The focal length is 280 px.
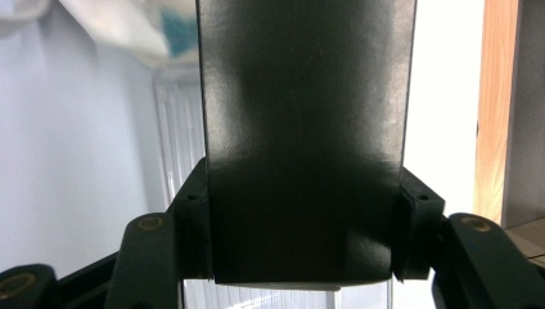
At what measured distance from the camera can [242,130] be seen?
0.076m

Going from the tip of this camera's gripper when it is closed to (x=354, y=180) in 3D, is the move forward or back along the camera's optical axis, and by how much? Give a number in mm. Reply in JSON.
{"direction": "back", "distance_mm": 33}

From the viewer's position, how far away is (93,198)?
20.4cm

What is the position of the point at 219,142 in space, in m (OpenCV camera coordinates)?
(-0.014, -0.003, 0.077)

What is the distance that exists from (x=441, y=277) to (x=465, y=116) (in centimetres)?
32.6

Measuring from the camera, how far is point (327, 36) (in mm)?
72

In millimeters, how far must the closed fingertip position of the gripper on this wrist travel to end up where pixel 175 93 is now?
142

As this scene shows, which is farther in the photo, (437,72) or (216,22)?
(437,72)

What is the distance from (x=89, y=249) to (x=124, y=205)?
40mm

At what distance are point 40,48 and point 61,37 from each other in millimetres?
14

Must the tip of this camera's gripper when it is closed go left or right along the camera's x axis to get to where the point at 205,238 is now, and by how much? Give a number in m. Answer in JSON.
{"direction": "left", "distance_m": 0.027}

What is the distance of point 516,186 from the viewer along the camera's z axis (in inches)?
52.72

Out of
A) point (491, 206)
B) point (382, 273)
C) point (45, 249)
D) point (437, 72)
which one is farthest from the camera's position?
point (491, 206)

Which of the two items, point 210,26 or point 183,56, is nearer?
point 210,26

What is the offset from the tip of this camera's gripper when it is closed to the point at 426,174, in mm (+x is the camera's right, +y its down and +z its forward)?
(167, 17, 205)

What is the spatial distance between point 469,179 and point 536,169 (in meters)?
1.482

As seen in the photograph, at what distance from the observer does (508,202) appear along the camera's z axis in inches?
52.68

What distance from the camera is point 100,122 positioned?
0.200 metres

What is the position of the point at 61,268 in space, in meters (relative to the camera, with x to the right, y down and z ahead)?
(-0.154, 0.084, 0.203)

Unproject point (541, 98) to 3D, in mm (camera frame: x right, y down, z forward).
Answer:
(1273, -262, 1312)

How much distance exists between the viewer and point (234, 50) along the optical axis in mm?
72

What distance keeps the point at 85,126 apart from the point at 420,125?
31.5 cm

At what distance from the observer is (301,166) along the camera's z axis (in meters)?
0.078

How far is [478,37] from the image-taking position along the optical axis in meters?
0.317

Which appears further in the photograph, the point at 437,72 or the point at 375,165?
the point at 437,72

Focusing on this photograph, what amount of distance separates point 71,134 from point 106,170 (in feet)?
0.110

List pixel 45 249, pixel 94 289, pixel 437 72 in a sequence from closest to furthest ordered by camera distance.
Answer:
pixel 94 289 → pixel 45 249 → pixel 437 72
